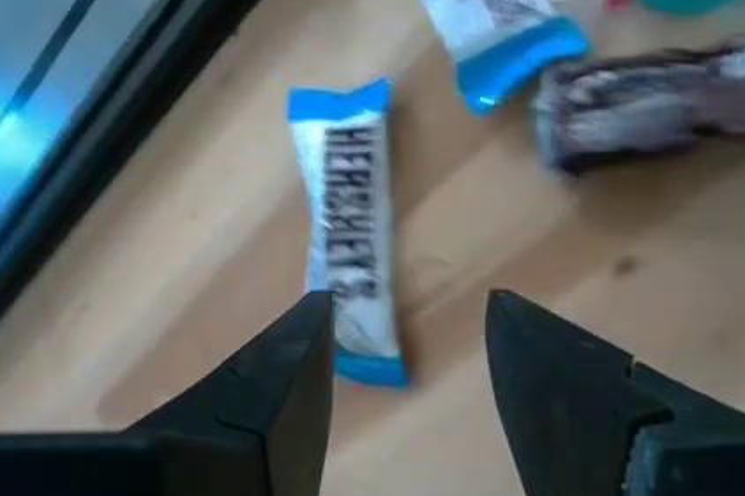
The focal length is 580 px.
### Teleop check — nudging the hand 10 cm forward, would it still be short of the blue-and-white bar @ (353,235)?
No.

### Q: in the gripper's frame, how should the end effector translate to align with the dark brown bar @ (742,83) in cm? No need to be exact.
right 7; up 4

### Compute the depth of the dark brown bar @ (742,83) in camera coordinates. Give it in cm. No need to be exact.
12

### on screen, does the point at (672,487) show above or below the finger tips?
Below.

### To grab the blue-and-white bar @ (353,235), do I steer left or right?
left

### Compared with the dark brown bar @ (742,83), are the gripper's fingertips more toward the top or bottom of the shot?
Bottom.

